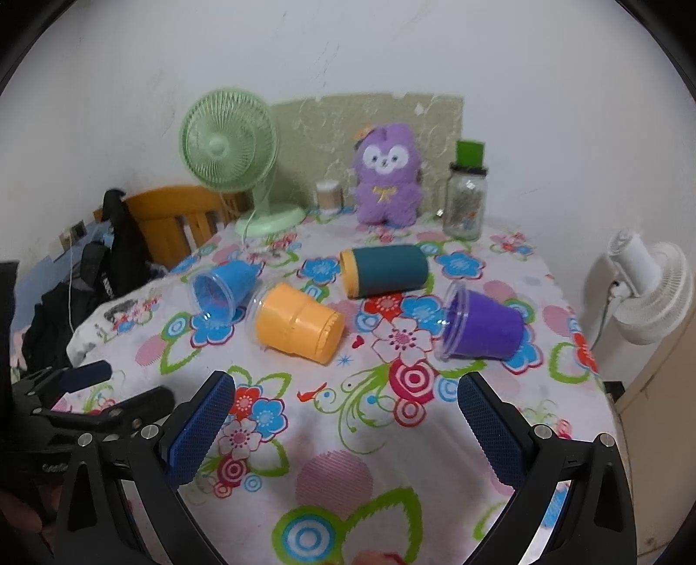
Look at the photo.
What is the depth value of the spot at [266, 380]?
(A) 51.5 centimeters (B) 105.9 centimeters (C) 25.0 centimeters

C

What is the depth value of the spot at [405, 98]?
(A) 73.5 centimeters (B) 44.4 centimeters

B

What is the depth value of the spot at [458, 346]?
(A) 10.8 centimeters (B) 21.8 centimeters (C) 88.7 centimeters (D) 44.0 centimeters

B

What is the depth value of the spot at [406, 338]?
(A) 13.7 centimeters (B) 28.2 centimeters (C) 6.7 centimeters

B

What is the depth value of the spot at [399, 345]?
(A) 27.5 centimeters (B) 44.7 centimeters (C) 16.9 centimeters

A

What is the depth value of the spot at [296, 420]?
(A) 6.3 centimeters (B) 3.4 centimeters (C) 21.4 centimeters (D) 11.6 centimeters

C

